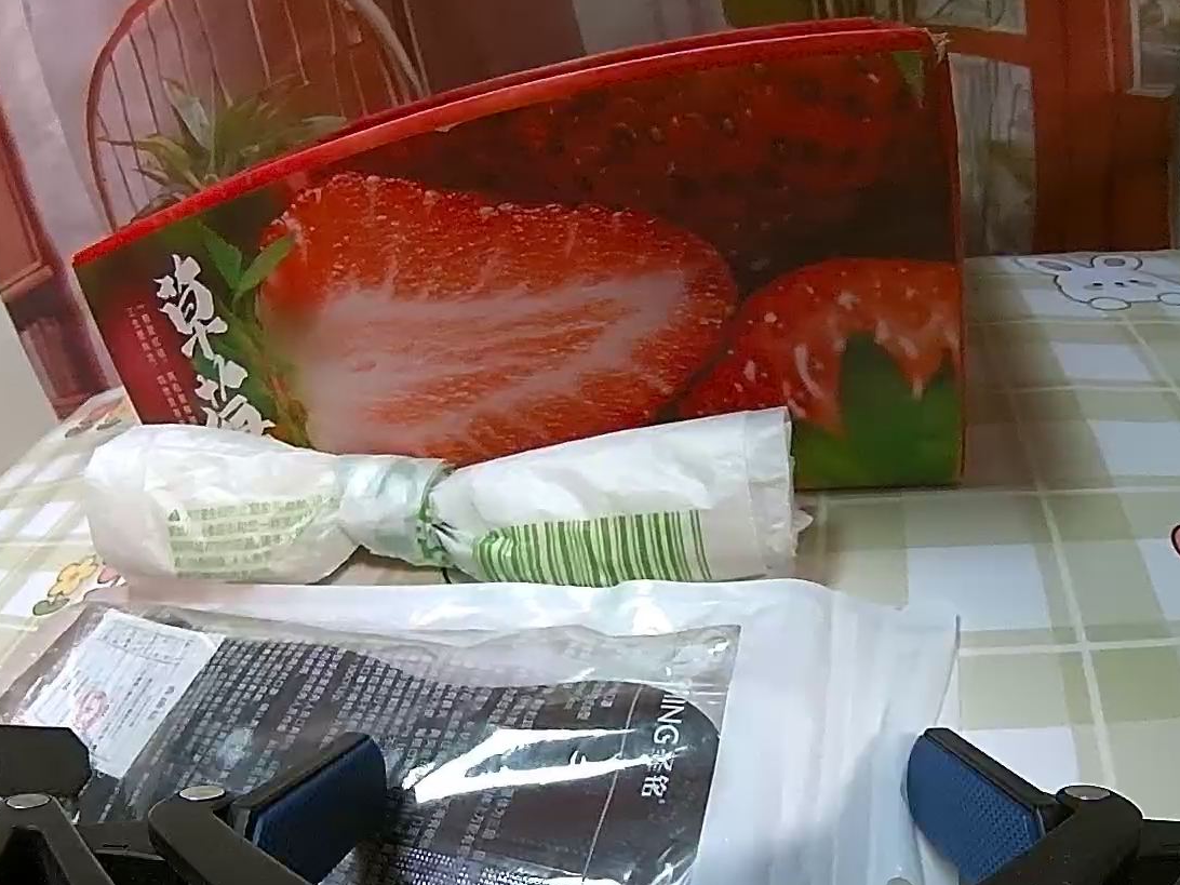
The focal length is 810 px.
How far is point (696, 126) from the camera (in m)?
0.179
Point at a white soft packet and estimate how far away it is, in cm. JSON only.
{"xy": [681, 500], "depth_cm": 20.5}
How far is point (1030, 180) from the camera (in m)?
0.442
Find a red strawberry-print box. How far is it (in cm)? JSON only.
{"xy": [705, 223], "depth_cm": 19.5}
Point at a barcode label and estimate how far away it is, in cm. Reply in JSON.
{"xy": [639, 545], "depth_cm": 20.9}
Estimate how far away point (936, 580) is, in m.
0.202
